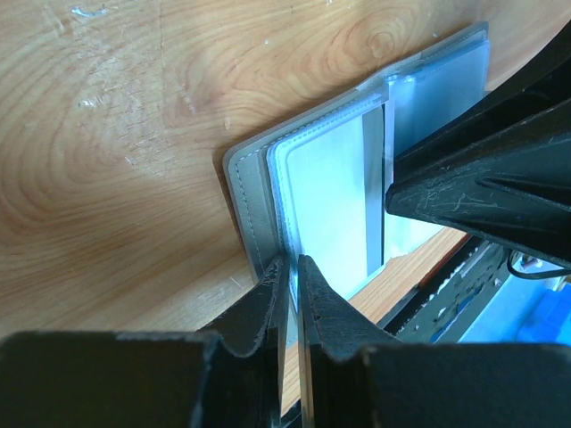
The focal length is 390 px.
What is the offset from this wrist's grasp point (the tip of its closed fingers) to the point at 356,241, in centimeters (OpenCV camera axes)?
(2.8, -0.7, 2.0)

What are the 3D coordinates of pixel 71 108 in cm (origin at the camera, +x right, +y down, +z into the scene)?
(-4.8, -2.4, 8.7)

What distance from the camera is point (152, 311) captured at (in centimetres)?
12.3

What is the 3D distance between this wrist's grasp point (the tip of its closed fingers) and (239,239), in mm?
25

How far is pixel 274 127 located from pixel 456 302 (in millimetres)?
291

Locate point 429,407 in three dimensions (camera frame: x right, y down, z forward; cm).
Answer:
(1.1, 1.5, 3.0)

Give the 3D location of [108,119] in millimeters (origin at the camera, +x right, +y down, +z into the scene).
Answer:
(-42, -23, 93)

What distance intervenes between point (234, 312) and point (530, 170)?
4.52 inches

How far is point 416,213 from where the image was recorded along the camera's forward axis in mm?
153

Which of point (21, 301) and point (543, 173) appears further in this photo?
point (543, 173)

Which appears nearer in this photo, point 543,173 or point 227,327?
point 227,327

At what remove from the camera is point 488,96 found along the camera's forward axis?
15.2 cm

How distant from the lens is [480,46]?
17.4 cm

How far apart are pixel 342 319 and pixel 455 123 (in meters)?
0.109

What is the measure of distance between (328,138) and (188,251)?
6.0cm

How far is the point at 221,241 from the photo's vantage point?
0.131 metres

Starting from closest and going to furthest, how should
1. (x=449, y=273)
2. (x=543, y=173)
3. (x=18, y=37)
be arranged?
1. (x=18, y=37)
2. (x=543, y=173)
3. (x=449, y=273)

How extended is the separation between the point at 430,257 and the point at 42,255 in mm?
232

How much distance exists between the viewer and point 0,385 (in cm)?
3.1

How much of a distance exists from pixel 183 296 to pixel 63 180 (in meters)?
0.054

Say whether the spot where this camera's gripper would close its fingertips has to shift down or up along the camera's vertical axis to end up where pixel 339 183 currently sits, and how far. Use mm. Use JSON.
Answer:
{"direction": "up", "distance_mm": 31}

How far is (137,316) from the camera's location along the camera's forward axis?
120 mm

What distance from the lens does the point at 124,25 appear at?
88mm

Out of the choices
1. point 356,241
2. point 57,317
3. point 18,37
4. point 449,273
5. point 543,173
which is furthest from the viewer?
point 449,273

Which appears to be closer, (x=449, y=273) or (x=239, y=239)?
(x=239, y=239)

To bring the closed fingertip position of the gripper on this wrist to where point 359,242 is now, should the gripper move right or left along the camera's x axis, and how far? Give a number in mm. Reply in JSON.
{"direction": "right", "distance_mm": 30}

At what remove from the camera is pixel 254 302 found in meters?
0.095
